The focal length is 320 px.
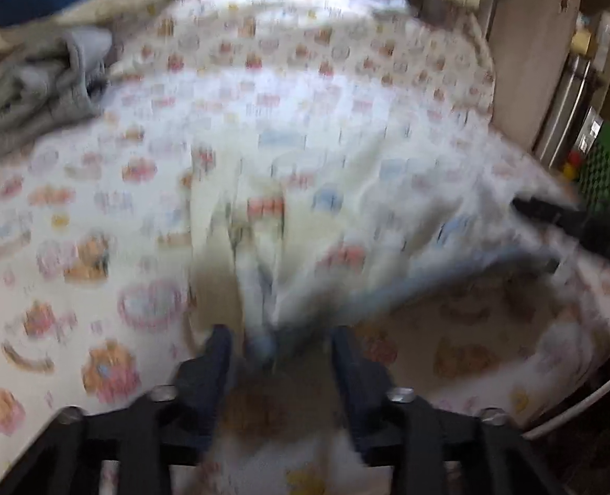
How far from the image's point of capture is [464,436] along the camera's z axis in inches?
2.54

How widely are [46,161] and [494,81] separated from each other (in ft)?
2.524

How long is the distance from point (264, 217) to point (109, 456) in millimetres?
126

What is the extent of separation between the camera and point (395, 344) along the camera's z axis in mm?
164

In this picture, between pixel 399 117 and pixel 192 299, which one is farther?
pixel 399 117

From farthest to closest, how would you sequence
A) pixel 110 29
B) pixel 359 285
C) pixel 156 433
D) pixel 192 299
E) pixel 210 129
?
pixel 110 29 > pixel 210 129 > pixel 192 299 > pixel 359 285 > pixel 156 433

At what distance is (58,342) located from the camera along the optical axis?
0.126 metres

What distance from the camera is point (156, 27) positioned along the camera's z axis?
0.376 meters

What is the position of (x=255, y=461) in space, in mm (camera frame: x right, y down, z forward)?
(-19, 87, 109)

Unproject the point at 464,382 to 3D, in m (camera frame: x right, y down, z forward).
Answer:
(0.088, 0.073, 0.149)

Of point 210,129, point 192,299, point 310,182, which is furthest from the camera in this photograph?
point 210,129

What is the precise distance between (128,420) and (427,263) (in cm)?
14.1

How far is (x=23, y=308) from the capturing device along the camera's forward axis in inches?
5.17

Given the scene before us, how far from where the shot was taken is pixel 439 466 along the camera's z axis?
52 millimetres

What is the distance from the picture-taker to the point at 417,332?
171 mm

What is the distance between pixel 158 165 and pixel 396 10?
1.688 feet

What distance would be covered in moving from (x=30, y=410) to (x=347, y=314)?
16.0 cm

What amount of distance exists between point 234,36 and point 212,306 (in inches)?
18.51

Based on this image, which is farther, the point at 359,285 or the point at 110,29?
the point at 110,29

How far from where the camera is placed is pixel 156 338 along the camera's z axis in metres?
0.143

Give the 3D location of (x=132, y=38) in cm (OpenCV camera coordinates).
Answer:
(-26.6, -33.7, 37.8)

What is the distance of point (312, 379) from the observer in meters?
0.143

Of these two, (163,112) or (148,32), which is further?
(148,32)
